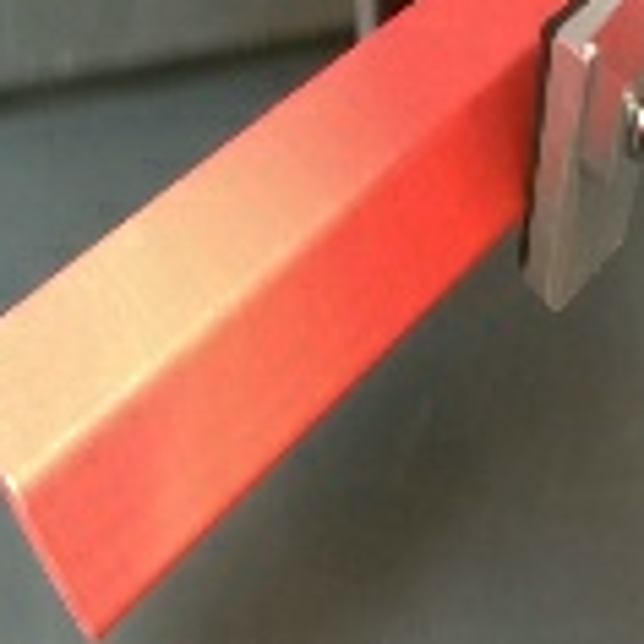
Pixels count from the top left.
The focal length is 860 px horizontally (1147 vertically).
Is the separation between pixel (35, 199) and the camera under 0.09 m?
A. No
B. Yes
A.
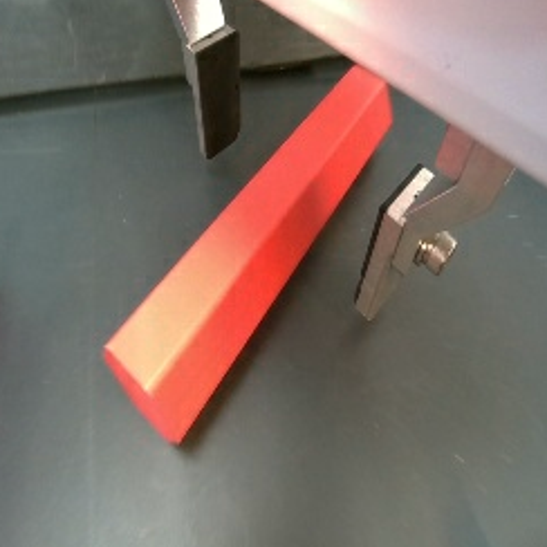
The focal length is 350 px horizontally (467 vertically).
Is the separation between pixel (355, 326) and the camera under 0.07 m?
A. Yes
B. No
B.
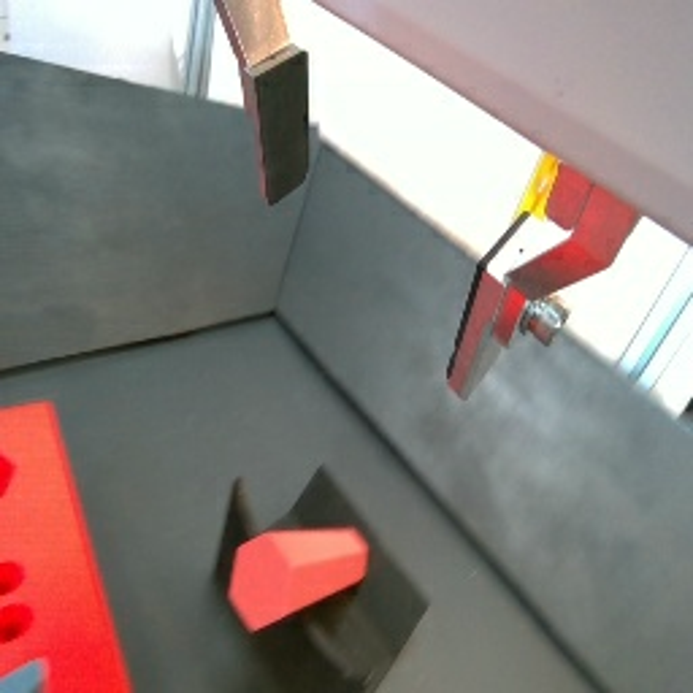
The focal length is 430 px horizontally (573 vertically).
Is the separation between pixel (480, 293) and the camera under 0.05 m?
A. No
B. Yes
A.
